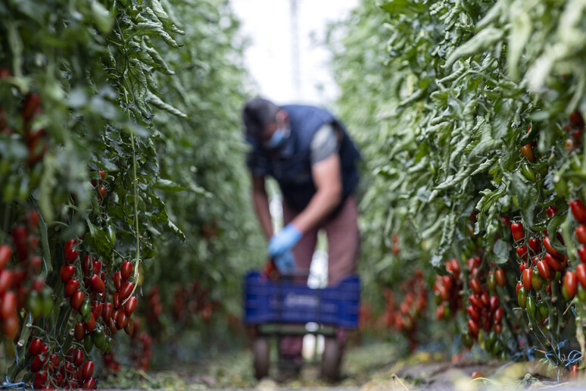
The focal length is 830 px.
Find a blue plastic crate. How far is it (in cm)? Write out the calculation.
Pixel: (300, 301)
Edge pixels: (244, 298), (359, 304)
Apparent size = √((359 − 244)² + (304 − 298)²) = 115 px
True size ≈ 47.5 cm
Depth = focal length × true size / apparent size = 830 × 47.5 / 115 = 342.8 cm
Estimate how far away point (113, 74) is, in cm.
210.4
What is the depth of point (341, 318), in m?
3.437
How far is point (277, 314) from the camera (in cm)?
341.5
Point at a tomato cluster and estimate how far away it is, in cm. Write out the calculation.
Pixel: (97, 297)
Edge pixels: (74, 238), (110, 347)
Apparent size = √((110 − 74)² + (347 − 238)²) = 115 px
True size ≈ 28.8 cm
Depth = focal length × true size / apparent size = 830 × 28.8 / 115 = 207.9 cm
